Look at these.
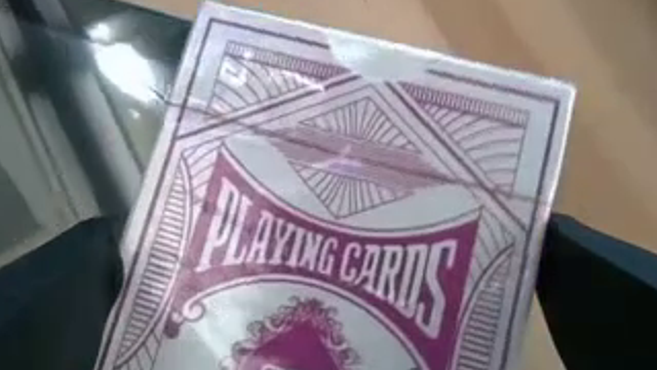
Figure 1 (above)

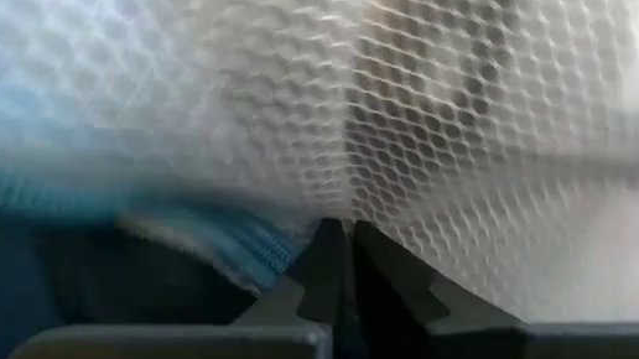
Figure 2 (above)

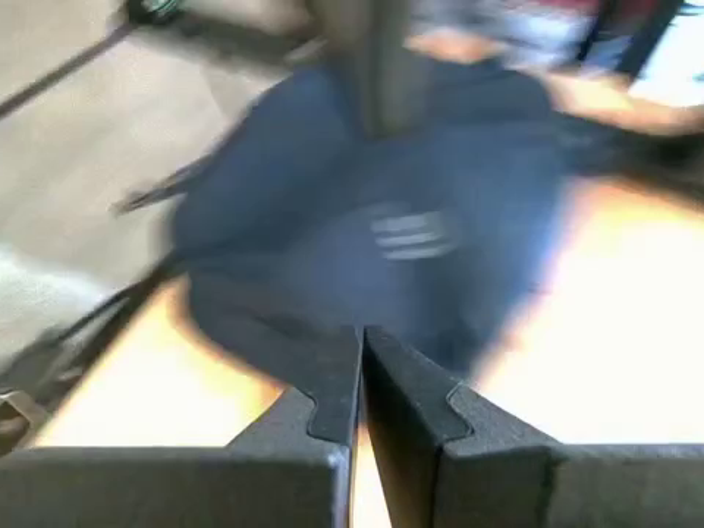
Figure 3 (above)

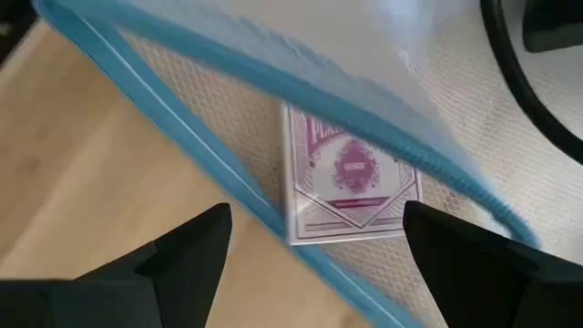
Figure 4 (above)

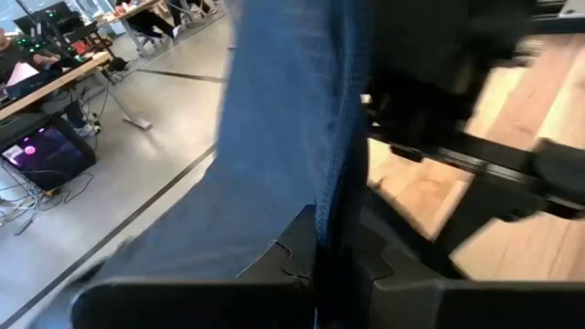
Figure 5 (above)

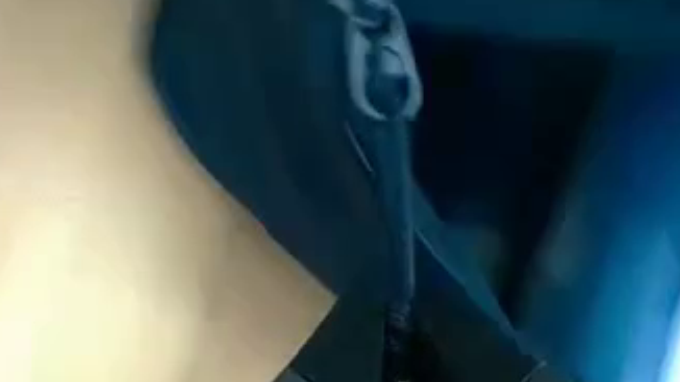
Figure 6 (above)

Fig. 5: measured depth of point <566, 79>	368 millimeters
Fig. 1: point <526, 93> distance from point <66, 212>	85 millimeters
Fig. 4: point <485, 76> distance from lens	172 millimeters
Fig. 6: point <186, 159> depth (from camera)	178 millimeters
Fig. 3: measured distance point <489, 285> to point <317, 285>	123 millimeters
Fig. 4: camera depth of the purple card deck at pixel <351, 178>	146 millimeters
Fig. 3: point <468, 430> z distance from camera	62 millimeters
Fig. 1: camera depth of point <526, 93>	112 millimeters
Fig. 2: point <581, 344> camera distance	35 millimeters
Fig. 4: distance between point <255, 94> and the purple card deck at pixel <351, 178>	66 millimeters
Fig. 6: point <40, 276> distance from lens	157 millimeters
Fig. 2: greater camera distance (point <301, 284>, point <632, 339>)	point <301, 284>
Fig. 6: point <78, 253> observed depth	161 millimeters
